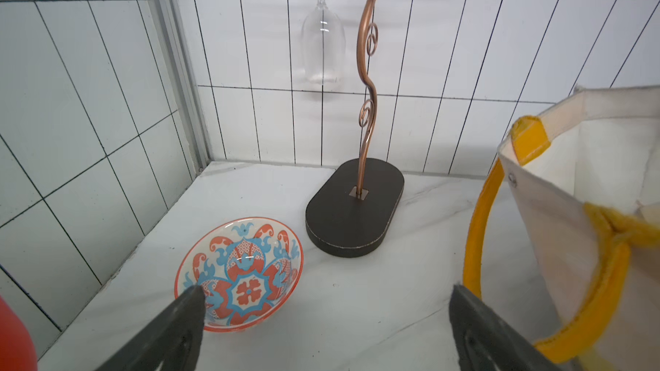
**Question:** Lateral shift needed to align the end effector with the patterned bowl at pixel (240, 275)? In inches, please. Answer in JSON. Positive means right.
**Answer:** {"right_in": -3.6}

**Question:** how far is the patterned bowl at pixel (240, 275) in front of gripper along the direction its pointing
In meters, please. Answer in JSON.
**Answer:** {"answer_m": 0.127}

